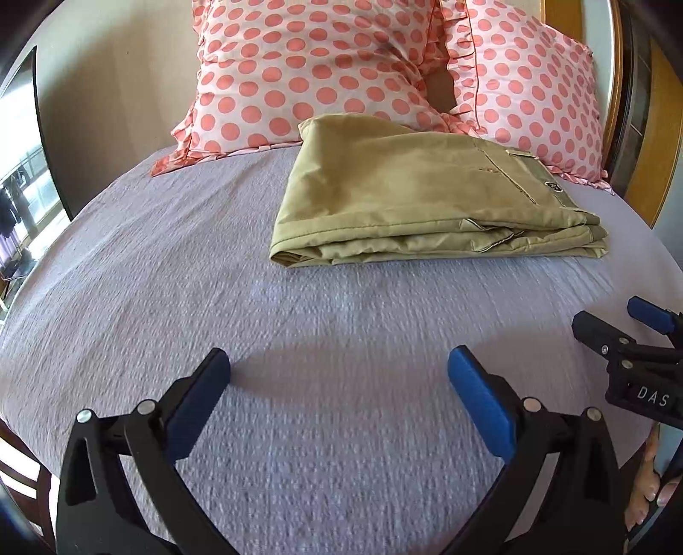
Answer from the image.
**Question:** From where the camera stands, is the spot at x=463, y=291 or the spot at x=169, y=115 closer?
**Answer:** the spot at x=463, y=291

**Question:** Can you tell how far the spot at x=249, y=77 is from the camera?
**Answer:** 28.0 cm

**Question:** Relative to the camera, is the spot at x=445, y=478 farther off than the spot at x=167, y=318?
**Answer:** no

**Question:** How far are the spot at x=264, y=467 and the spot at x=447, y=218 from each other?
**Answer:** 15.7 cm

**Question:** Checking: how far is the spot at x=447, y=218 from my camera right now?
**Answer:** 14.4 cm

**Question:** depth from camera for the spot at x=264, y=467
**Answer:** 7.9 cm

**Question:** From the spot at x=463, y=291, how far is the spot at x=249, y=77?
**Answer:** 39.0 cm

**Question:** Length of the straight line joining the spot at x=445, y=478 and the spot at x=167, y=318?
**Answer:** 15.8 cm

